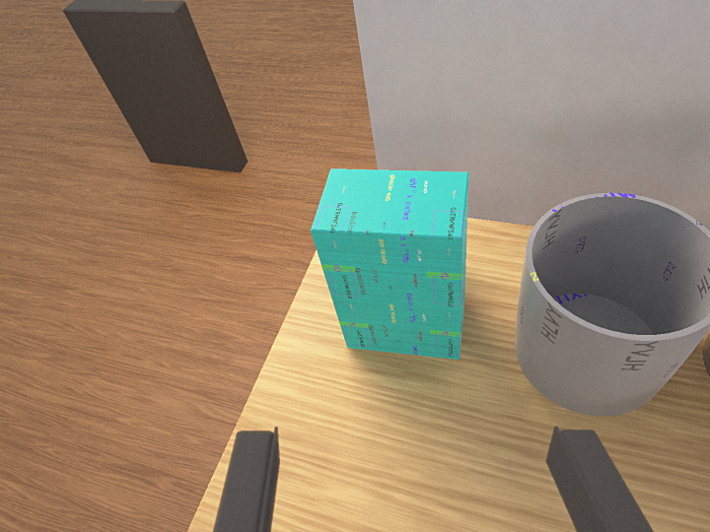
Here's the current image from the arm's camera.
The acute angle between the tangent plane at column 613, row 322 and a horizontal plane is 0°.
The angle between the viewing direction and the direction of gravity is 39°.
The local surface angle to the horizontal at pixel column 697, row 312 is 89°.
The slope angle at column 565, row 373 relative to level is 88°.
